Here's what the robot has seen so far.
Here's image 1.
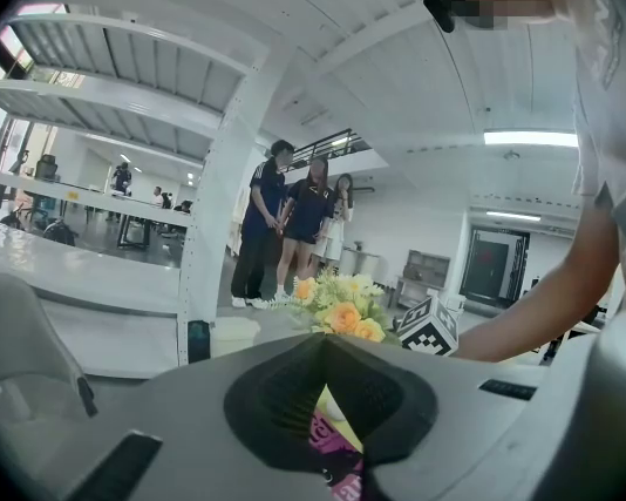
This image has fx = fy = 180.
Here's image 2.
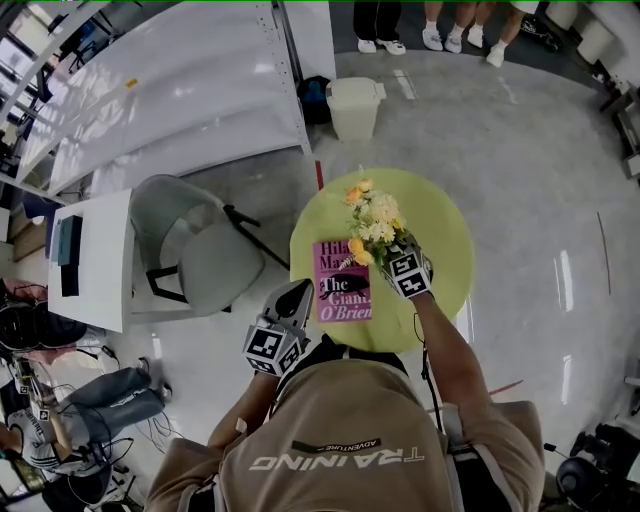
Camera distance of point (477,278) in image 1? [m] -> Roughly 4.40 m.
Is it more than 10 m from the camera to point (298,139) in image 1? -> No.
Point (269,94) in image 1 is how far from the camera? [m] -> Roughly 1.18 m.
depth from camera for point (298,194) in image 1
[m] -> Roughly 1.90 m.
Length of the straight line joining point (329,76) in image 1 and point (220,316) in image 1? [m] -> Roughly 2.73 m.
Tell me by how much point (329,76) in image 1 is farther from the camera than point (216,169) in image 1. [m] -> Roughly 0.37 m.
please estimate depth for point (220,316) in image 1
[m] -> Roughly 1.43 m.
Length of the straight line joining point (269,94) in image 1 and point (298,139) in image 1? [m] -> Roughly 7.80 m.
